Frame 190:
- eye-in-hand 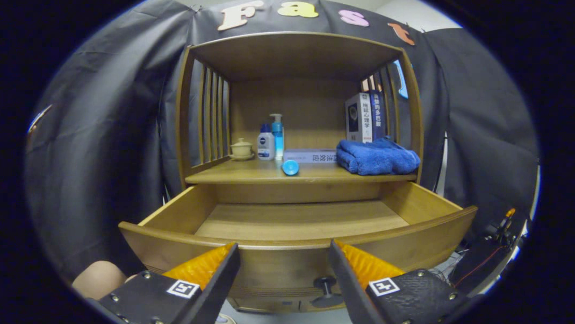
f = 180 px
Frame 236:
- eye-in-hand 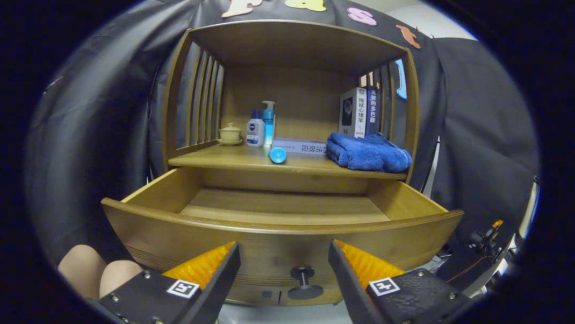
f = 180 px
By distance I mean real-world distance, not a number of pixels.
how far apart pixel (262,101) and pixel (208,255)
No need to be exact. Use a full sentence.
The 3D distance between pixel (262,101) and pixel (208,255) comes to 23 inches.
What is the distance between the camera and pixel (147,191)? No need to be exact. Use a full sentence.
In this image, the depth of pixel (147,191) is roughly 8 inches.
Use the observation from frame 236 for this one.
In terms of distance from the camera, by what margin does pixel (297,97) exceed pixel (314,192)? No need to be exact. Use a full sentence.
The depth of pixel (297,97) exceeds that of pixel (314,192) by 6 inches.
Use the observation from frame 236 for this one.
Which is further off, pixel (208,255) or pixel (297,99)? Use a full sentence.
Seen from the camera, of pixel (208,255) and pixel (297,99) the further one is pixel (297,99).
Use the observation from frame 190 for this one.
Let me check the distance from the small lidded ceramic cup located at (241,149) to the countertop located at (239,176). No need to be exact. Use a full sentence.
The segment joining the small lidded ceramic cup located at (241,149) and the countertop located at (239,176) has a length of 10 inches.
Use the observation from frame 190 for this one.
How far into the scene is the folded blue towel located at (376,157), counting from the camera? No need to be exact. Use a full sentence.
Seen from the camera, the folded blue towel located at (376,157) lies at a depth of 13 inches.
